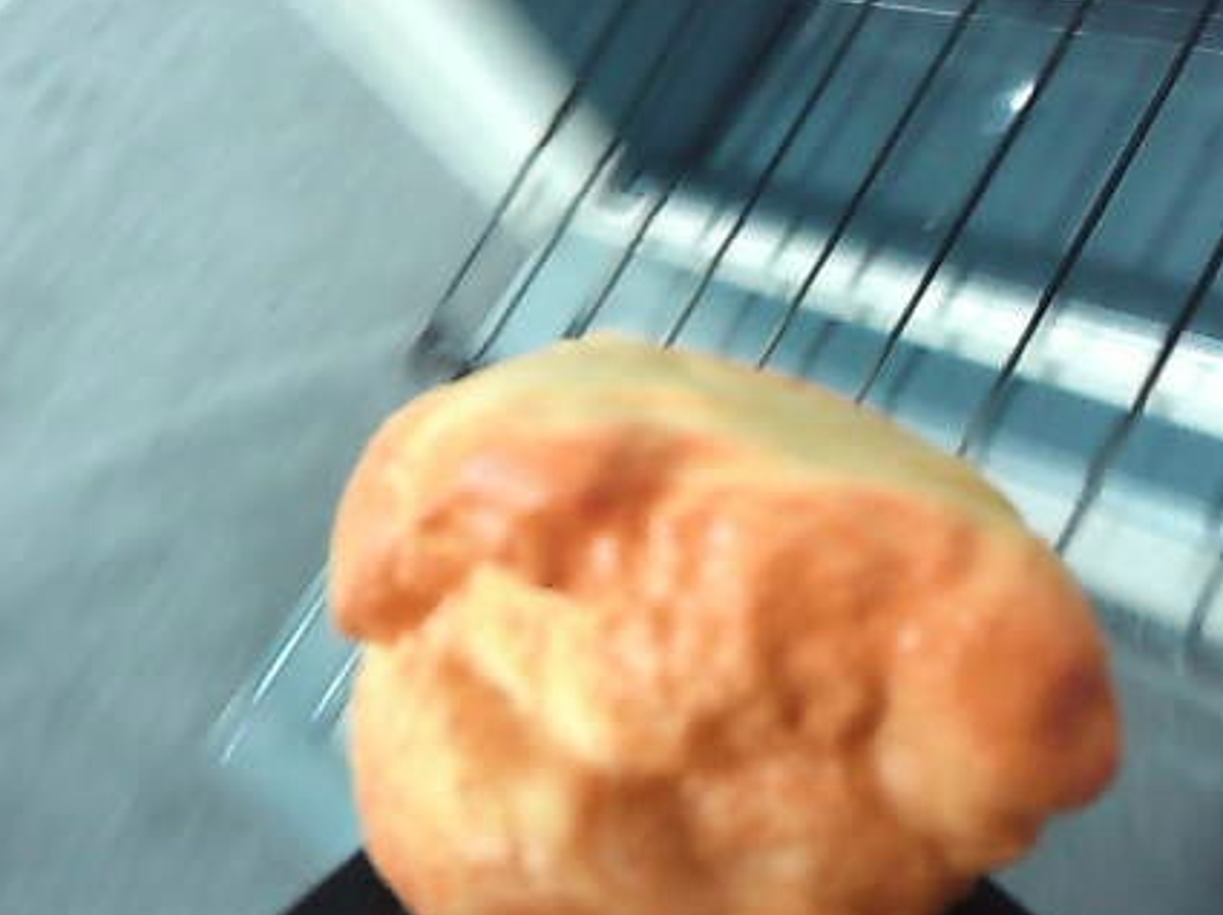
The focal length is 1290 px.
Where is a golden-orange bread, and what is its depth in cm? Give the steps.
Position in the image: (726, 677)
Opposite edges: (354, 478), (961, 890)
Span in pixels = √((961 − 354)² + (890 − 478)²) = 734 px
Actual span ≈ 4.7 cm
Depth = focal length × actual span / span in pixels = 1290 × 4.7 / 734 = 8.3 cm
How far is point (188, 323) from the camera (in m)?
0.489
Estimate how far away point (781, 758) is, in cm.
7.7
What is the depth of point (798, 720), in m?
0.078
